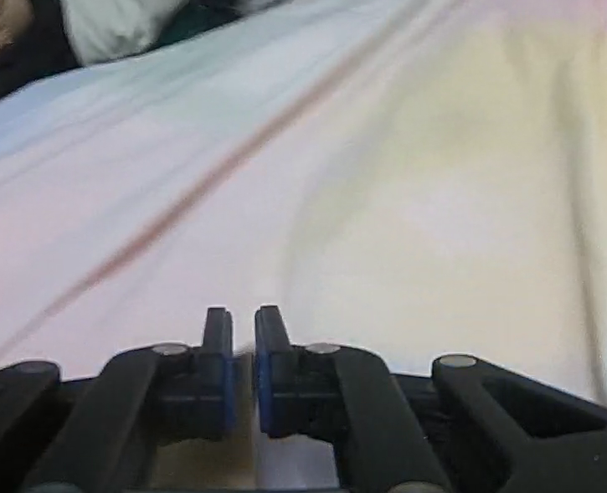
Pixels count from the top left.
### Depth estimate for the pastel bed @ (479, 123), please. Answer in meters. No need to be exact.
~0.27 m

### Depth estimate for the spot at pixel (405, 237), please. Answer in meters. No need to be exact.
~0.22 m

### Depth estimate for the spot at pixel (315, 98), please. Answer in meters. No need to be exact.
~0.32 m

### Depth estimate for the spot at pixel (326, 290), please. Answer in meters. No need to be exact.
~0.21 m

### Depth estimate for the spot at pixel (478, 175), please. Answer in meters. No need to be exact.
~0.24 m

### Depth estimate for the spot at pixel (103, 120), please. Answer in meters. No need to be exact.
~0.34 m

